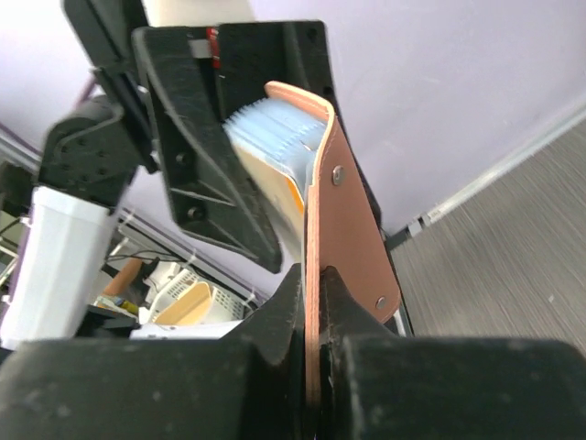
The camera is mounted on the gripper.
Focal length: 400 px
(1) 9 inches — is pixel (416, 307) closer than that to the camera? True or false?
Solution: false
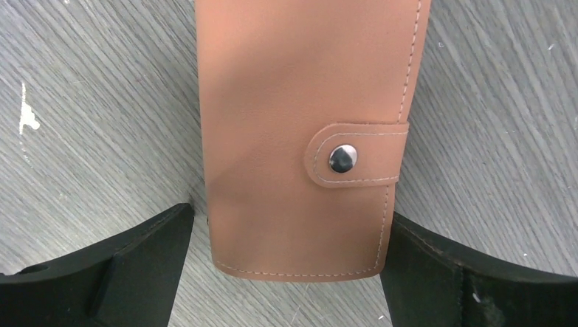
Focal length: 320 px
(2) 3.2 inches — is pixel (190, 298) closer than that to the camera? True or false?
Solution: false
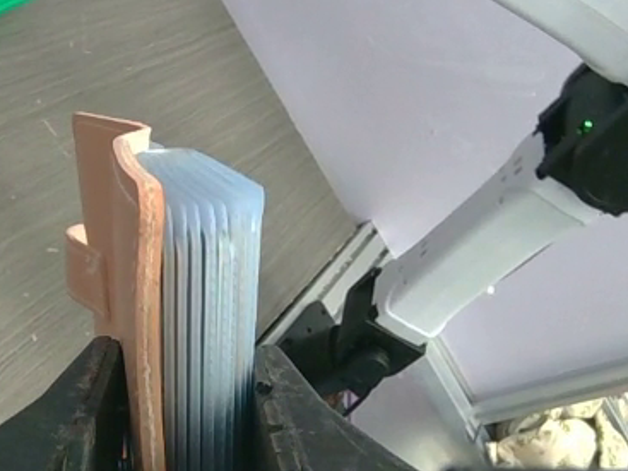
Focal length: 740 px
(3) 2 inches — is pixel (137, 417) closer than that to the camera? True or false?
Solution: false
